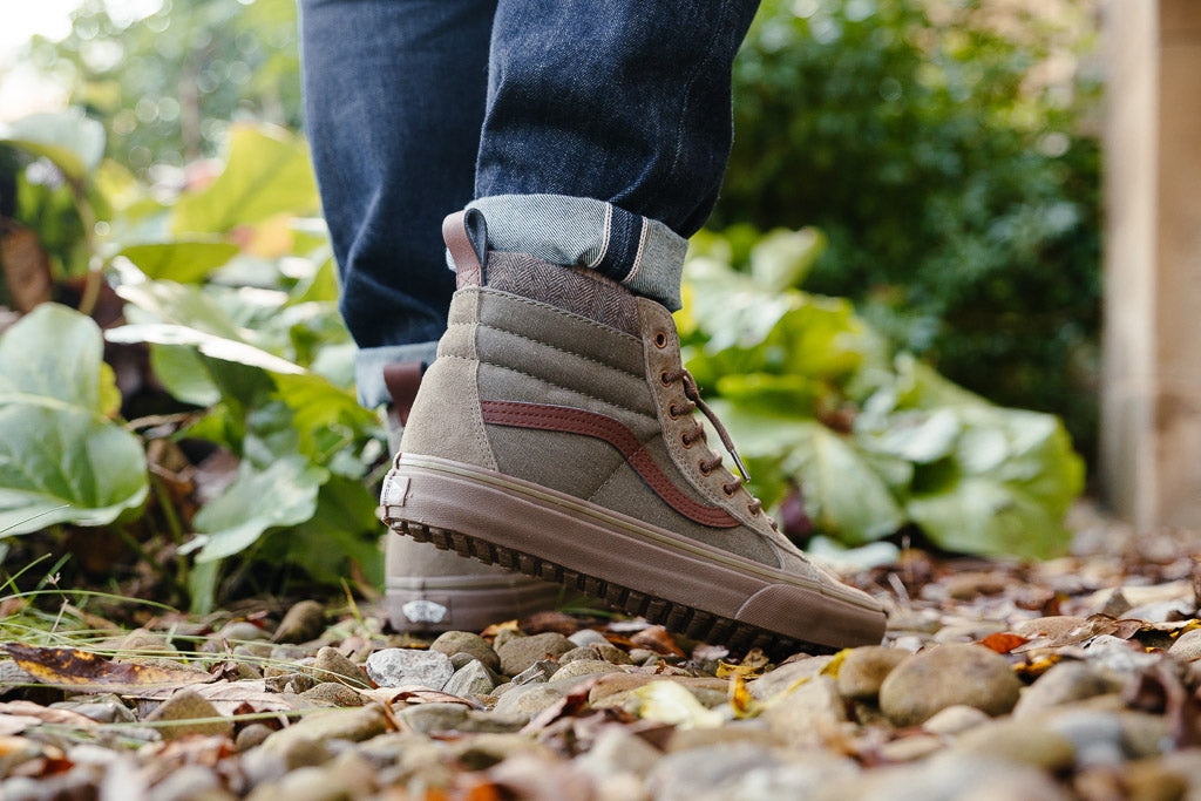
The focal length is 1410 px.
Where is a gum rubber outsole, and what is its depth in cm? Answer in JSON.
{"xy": [622, 558], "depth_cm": 78.7}
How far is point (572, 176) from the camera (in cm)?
76.8
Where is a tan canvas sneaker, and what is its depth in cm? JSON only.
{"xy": [597, 465], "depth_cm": 79.4}
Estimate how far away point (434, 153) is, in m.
0.934
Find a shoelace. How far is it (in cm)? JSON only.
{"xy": [703, 438], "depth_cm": 83.9}
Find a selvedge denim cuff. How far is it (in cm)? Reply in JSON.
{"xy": [589, 241], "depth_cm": 76.9}
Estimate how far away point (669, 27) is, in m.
0.757
